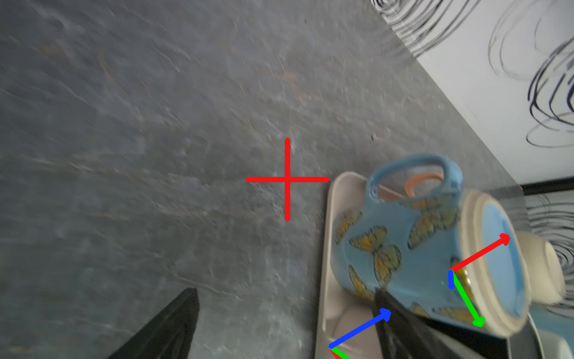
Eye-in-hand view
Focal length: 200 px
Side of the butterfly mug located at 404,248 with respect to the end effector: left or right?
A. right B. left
A.
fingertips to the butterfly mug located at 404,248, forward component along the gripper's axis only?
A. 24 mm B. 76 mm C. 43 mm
C.
